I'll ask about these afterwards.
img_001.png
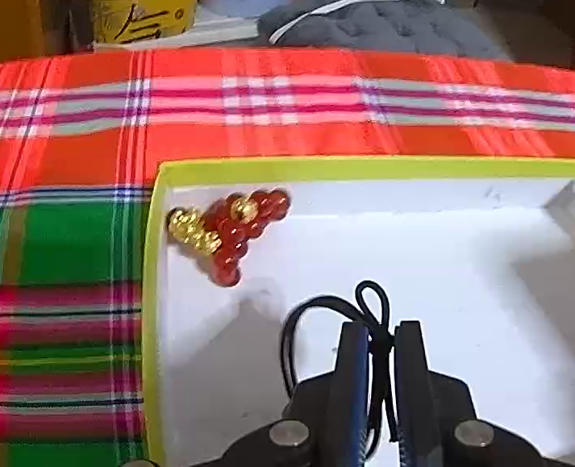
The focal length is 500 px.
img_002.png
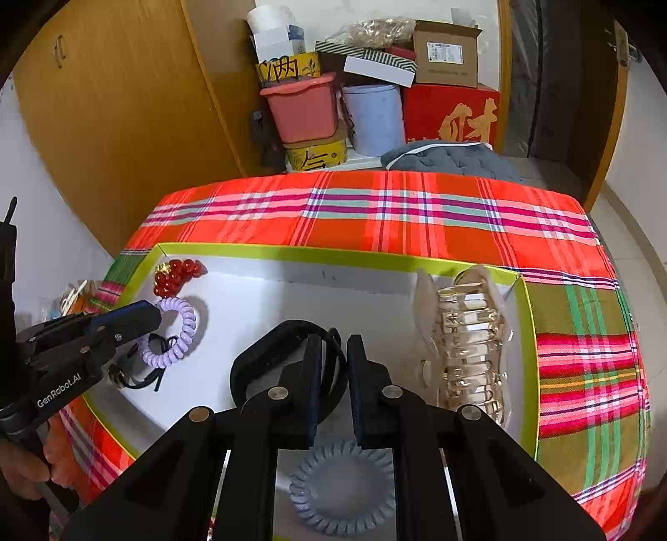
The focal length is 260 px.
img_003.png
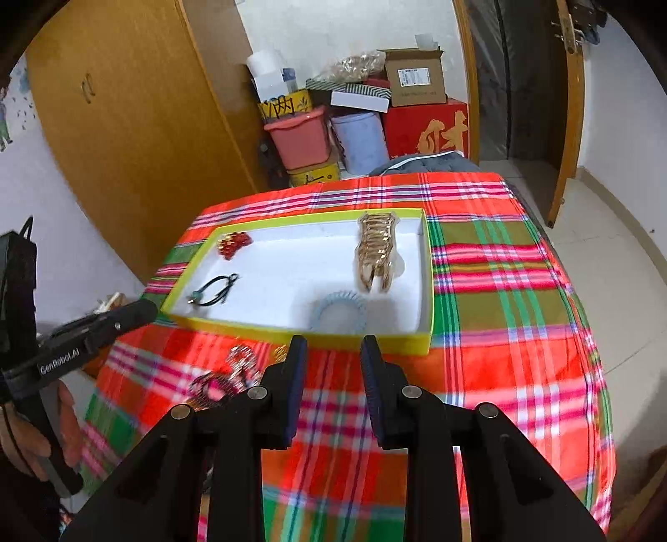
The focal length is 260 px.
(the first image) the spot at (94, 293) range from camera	0.192 metres
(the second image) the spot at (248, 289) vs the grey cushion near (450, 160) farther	The grey cushion near (450, 160)
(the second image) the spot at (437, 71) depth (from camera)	0.595 metres
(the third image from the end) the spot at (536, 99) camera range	0.323 metres
